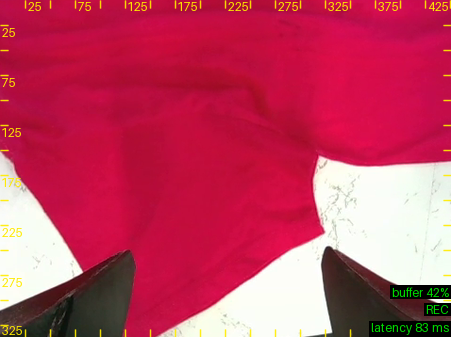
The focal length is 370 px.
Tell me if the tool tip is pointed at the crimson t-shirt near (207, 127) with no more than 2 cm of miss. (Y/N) N.
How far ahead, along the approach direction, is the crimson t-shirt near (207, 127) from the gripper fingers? Around 14.5 cm.
